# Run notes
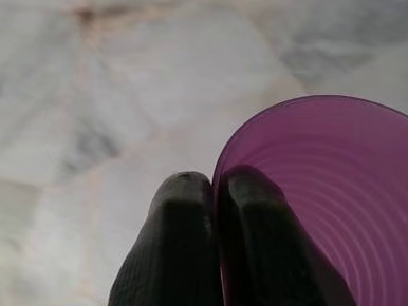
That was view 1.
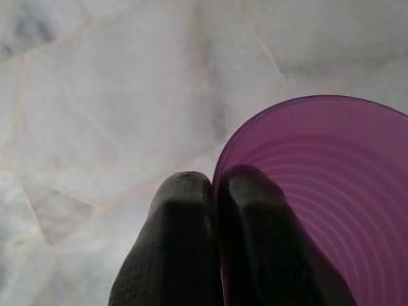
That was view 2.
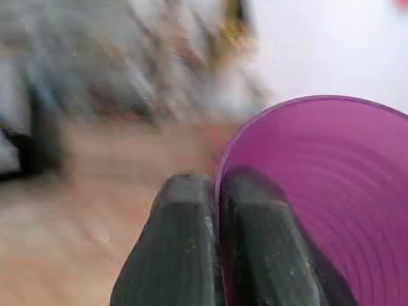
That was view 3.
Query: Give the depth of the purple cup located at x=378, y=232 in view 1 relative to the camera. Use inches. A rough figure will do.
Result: 5 inches
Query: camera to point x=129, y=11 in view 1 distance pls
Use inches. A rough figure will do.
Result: 32 inches
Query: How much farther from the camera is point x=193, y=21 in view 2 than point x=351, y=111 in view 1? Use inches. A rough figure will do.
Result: 25 inches
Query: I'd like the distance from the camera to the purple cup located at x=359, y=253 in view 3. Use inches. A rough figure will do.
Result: 5 inches
